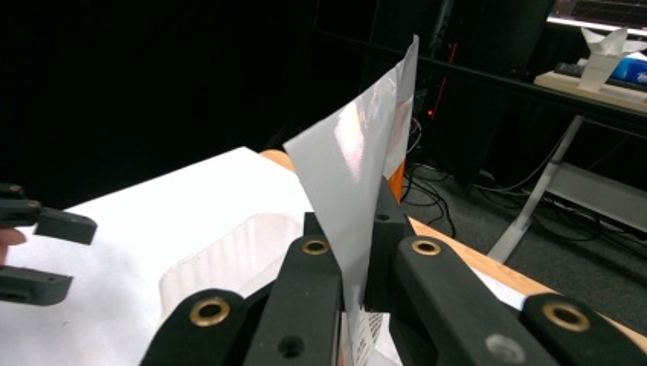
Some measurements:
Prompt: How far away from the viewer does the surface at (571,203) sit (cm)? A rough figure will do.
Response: 168 cm.

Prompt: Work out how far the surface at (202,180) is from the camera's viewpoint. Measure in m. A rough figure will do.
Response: 0.51 m.

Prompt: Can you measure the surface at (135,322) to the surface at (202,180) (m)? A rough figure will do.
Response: 0.24 m.

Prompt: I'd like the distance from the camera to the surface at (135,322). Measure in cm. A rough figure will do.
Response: 31 cm.

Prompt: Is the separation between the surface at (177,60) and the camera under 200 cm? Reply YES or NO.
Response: YES.

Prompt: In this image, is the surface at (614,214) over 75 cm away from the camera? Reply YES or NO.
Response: YES.

